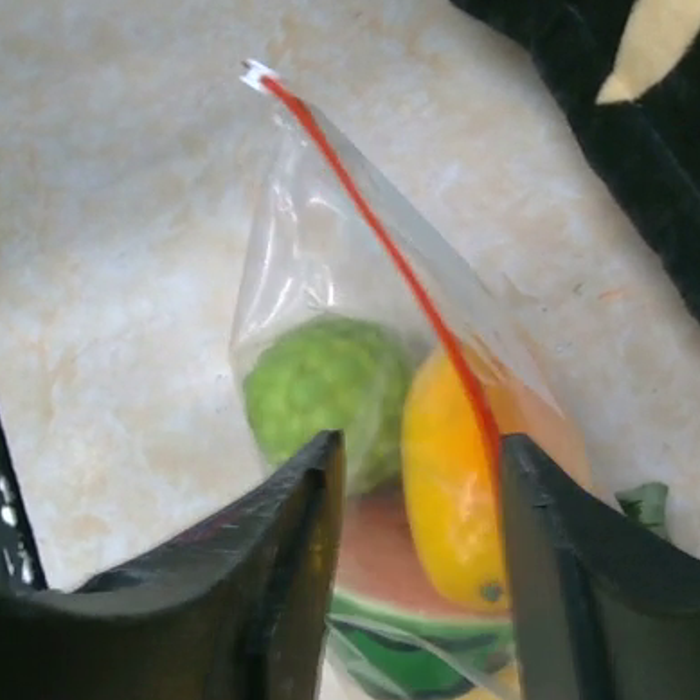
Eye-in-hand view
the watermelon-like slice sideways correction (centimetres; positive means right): -0.6
